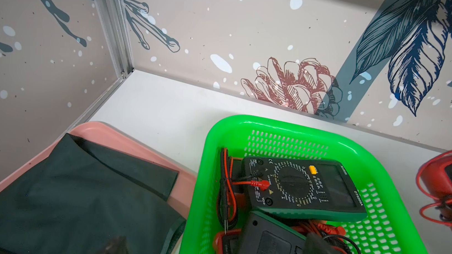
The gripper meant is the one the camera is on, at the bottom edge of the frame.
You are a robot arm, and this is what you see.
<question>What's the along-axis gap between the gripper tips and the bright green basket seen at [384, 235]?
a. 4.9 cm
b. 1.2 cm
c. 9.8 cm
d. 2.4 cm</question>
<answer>c</answer>
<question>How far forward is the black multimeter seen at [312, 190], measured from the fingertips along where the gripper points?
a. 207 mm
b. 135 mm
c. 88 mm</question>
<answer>b</answer>
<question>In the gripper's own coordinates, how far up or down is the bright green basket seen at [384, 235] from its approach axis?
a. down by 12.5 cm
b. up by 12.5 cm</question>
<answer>a</answer>
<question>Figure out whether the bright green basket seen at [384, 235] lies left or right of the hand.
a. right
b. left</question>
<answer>a</answer>
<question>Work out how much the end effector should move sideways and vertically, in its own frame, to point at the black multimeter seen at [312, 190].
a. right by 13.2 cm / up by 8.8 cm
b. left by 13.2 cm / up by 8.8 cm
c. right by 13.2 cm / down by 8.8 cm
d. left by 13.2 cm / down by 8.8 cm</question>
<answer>c</answer>
